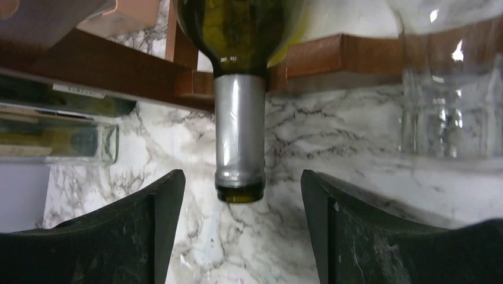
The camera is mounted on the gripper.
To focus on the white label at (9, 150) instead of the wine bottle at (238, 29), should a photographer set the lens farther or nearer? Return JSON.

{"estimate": "farther"}

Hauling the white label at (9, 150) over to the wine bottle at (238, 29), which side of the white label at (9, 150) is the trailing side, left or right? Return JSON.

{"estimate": "left"}

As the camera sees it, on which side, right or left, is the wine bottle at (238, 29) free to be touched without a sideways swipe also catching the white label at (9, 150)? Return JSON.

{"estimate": "right"}

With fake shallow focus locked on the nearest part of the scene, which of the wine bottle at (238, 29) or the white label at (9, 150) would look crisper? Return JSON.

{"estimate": "the wine bottle"}

